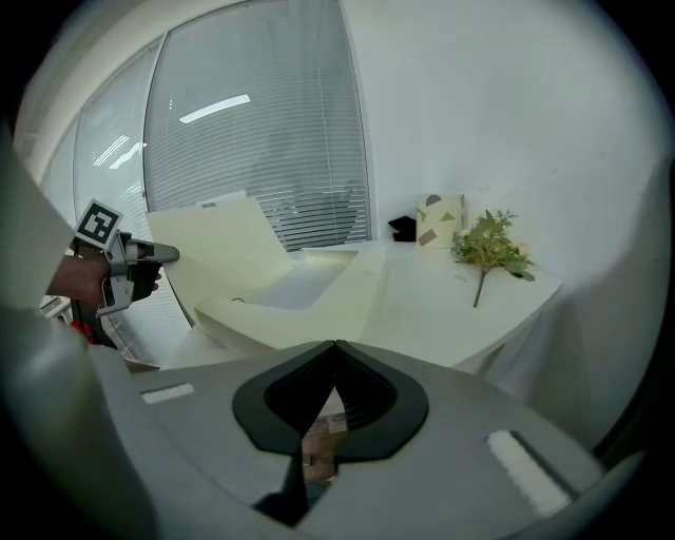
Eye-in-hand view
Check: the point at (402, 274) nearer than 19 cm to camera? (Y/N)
N
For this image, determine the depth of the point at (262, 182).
57.8 cm
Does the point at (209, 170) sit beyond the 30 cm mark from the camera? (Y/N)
Y
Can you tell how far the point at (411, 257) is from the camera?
43.9 cm
